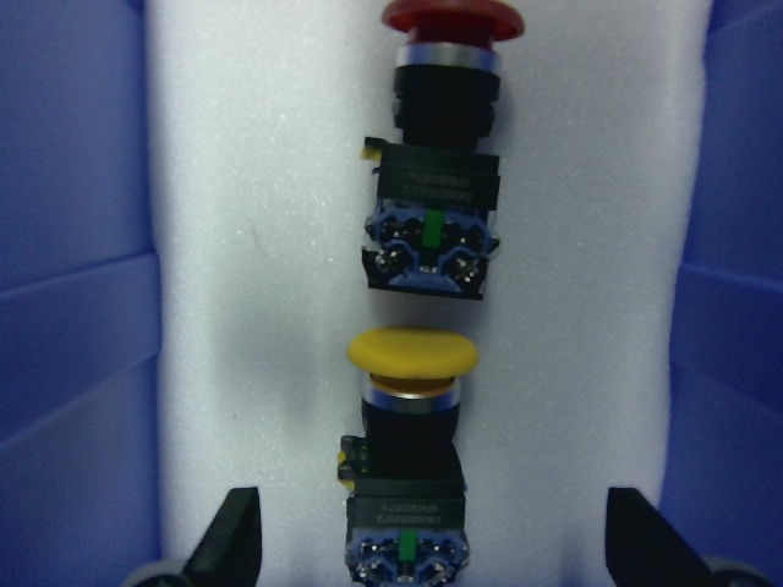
Query: To center the gripper on the yellow button near (x=393, y=351), go left or right?
Result: Left.
Query: my fingertips and the blue plastic bin near (x=80, y=284), less than 200 mm apart?
Result: Yes.
Query: Up or down in the image to point at the yellow button near (x=393, y=351)?
Result: Up.
